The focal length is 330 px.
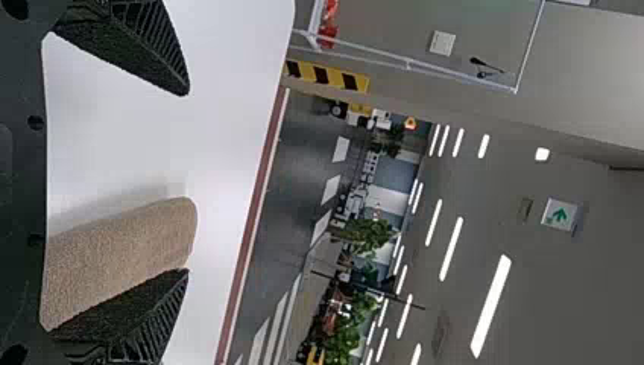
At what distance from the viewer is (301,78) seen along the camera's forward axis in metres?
2.139

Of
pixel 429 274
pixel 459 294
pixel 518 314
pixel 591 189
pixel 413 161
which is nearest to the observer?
pixel 591 189

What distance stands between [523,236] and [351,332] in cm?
764.9

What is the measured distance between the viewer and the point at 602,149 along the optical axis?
1.963m

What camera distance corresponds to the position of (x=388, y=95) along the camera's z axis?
2.006 meters

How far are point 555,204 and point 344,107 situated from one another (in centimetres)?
317.4

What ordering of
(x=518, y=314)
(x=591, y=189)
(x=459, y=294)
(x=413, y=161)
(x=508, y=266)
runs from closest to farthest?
(x=591, y=189), (x=518, y=314), (x=508, y=266), (x=459, y=294), (x=413, y=161)

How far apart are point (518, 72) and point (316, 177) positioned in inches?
167.10

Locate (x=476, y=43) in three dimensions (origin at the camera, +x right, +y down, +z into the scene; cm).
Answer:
(88.6, -79.3, 187.9)

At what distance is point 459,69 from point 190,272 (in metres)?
1.913

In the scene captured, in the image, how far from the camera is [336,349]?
30.628 ft

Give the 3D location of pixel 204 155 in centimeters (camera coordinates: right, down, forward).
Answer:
(-15.1, -3.2, 42.0)

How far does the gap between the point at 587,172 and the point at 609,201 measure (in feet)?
1.458

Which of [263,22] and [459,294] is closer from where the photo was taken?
[263,22]

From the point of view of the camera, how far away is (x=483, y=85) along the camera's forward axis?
1884mm

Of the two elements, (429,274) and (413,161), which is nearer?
(429,274)

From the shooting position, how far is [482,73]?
1.772 m

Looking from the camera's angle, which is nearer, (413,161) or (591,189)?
(591,189)

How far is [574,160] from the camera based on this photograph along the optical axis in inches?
118.93

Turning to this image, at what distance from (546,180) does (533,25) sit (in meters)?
2.342

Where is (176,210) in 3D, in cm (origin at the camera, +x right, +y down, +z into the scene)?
(-16.2, 3.3, 36.5)

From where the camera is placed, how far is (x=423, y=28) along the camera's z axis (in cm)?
193.1

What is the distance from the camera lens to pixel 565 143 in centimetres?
207.9
